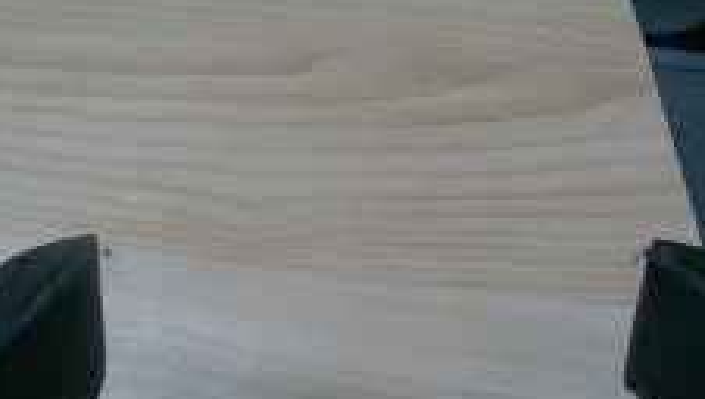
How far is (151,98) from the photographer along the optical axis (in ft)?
0.635

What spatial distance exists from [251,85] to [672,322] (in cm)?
14.0

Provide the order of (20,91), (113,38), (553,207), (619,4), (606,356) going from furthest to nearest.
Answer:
1. (619,4)
2. (113,38)
3. (20,91)
4. (553,207)
5. (606,356)

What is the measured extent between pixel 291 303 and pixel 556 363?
5.5 cm

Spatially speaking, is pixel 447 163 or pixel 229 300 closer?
pixel 229 300

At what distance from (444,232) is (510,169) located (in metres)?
0.028

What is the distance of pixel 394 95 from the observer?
197mm

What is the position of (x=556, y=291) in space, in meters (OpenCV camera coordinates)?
(0.044, 0.020, 0.150)

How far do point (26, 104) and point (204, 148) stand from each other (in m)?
0.057

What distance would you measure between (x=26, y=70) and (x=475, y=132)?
0.441ft

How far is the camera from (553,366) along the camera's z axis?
0.136 m

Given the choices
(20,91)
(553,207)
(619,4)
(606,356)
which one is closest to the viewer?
(606,356)

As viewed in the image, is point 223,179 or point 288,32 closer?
point 223,179

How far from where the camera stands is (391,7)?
23.0cm

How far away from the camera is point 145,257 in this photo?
0.500 ft

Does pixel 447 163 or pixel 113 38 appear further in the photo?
pixel 113 38

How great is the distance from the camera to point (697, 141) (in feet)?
4.201

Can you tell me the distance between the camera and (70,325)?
0.080 meters

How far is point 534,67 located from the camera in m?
0.209

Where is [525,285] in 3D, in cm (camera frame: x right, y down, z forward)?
(3.7, 1.9, 15.1)

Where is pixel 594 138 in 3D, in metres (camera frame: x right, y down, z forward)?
(0.064, -0.016, 0.188)

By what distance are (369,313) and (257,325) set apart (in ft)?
0.079

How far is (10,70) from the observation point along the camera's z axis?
201 millimetres
